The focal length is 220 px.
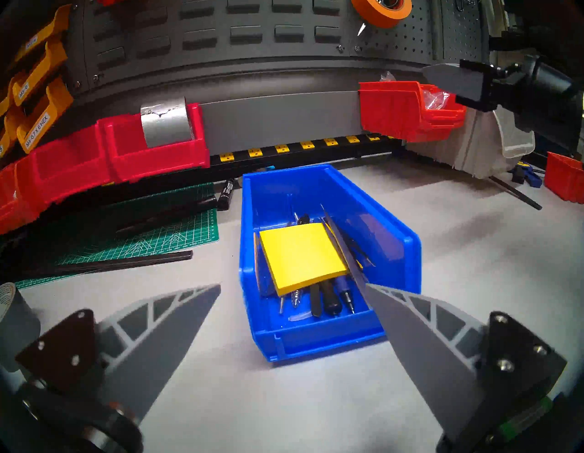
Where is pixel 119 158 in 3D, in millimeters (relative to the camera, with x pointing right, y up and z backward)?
(-183, 73, -210)

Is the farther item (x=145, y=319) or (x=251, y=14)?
(x=251, y=14)

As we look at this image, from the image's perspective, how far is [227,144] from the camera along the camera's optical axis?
1.182 feet

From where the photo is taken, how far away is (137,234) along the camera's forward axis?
0.304 m

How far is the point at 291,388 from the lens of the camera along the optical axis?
0.420 feet

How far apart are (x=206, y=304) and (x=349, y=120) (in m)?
0.420

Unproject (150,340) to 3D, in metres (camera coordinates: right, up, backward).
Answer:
(-0.045, -0.036, -0.063)

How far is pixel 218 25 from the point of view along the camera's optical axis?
293mm

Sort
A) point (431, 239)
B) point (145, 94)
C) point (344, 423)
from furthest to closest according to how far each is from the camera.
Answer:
point (145, 94), point (431, 239), point (344, 423)

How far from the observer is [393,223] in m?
0.144

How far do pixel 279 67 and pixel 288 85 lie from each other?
0.188 feet

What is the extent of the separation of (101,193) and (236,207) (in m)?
0.315

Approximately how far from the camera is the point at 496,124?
0.869 ft

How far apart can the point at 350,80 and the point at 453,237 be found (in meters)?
0.382

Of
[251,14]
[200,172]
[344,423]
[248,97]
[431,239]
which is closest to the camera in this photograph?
[344,423]

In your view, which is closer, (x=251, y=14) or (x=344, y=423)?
(x=344, y=423)

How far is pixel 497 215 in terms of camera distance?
27.6 cm

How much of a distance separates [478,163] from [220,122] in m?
0.428

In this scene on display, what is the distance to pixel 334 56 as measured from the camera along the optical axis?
14.78 inches

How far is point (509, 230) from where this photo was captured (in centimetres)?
24.3

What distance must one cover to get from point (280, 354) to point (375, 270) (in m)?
0.093

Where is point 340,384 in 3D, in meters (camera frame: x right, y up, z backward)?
(0.030, -0.097, -0.127)
